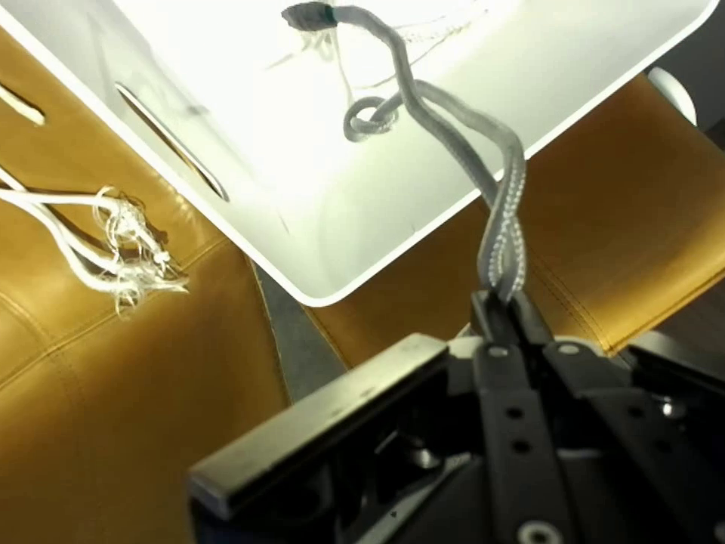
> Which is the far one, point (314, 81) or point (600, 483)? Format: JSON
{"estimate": "point (314, 81)"}
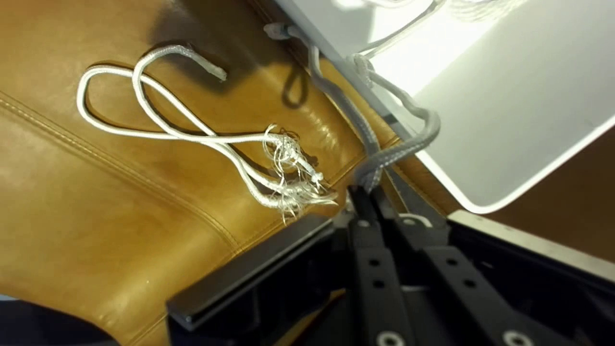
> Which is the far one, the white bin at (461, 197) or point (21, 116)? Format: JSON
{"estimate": "point (21, 116)"}
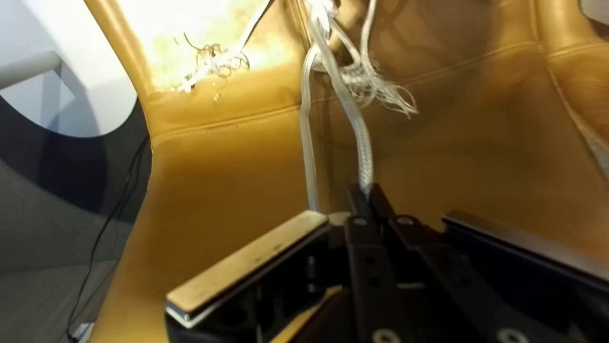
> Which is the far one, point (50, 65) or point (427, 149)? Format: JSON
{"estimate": "point (50, 65)"}
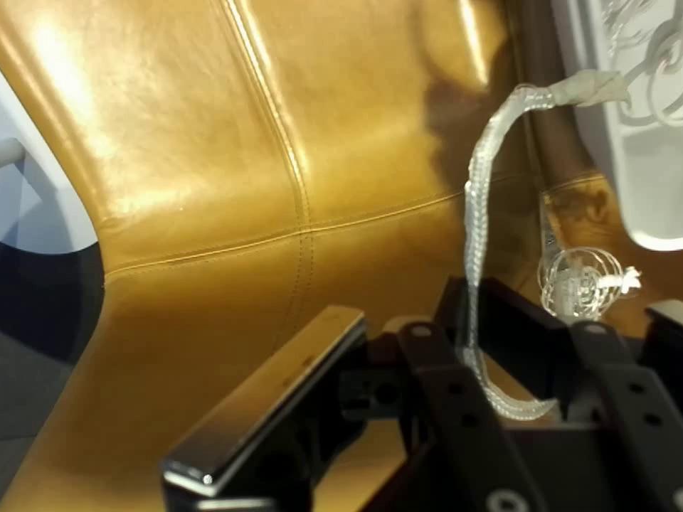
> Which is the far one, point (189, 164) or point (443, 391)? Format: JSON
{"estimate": "point (189, 164)"}
